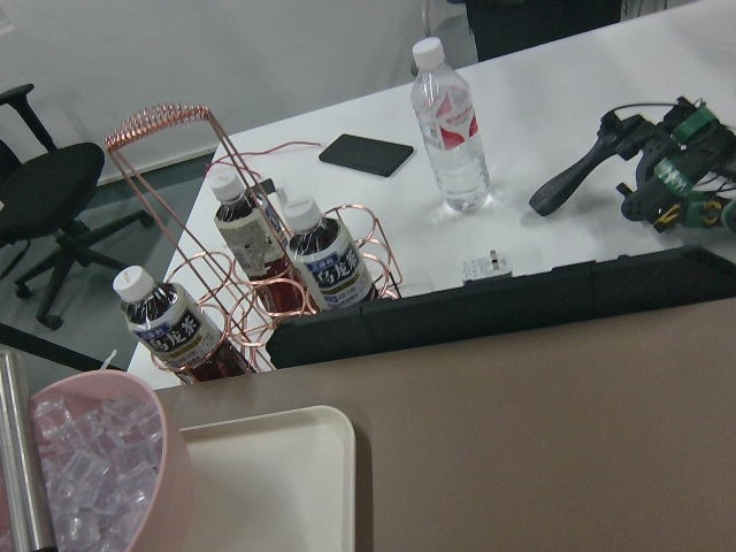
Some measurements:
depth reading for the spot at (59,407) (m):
0.395
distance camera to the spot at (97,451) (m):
0.378
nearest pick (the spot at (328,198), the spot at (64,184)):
spot at (328,198)
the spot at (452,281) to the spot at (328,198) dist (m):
0.287
